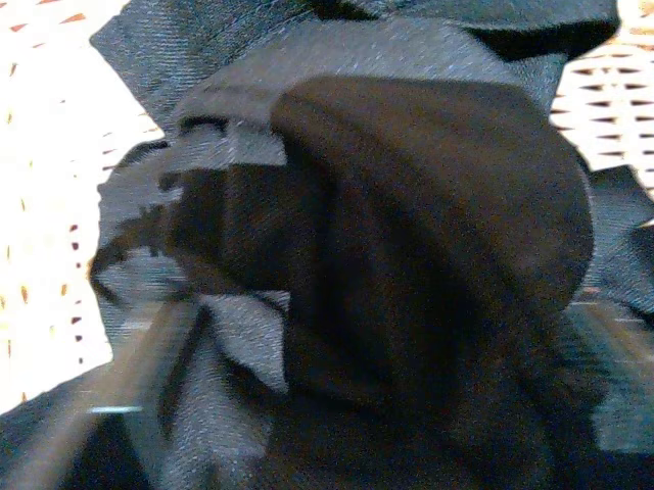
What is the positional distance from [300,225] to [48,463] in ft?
0.187

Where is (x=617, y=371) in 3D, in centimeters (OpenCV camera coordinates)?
(5.1, 2.1, 6.8)

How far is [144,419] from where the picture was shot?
0.213 feet

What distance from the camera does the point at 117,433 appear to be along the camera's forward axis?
0.206 feet

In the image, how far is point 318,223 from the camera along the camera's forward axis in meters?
0.086

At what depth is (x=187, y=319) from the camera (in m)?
0.082

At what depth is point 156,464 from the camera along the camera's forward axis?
0.070 m

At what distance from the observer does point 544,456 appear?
0.069 m

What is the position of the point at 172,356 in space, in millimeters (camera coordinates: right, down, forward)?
(-28, 20, 74)

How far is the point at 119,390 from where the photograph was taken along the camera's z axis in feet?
0.217

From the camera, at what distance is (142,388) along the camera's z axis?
67 mm

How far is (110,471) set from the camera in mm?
62

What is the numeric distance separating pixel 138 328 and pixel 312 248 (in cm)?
3.8

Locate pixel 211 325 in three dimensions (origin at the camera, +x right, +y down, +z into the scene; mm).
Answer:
(-24, 16, 86)
